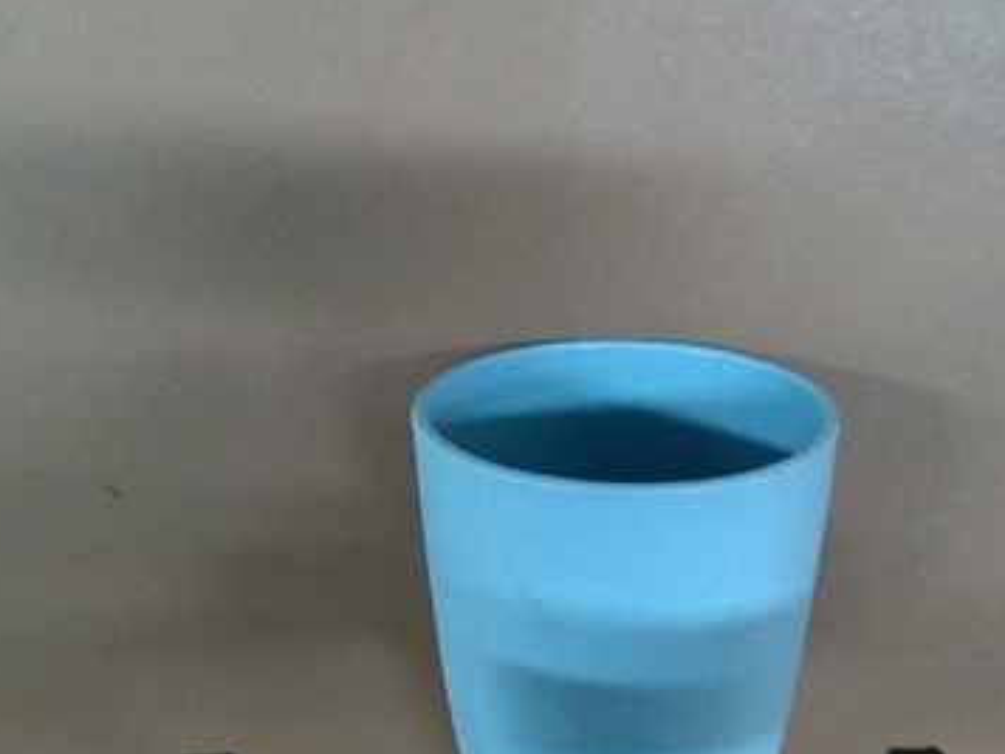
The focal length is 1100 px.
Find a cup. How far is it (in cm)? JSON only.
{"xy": [622, 492], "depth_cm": 19.3}
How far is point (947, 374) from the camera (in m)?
0.235
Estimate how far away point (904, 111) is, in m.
0.222
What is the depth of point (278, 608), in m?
0.253
